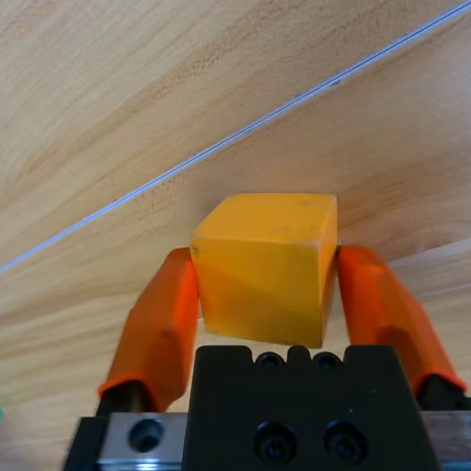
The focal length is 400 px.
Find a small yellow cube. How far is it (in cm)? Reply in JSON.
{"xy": [268, 265], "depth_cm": 11.6}
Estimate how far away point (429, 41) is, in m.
0.109
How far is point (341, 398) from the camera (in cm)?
7.1
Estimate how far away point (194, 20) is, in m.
0.125
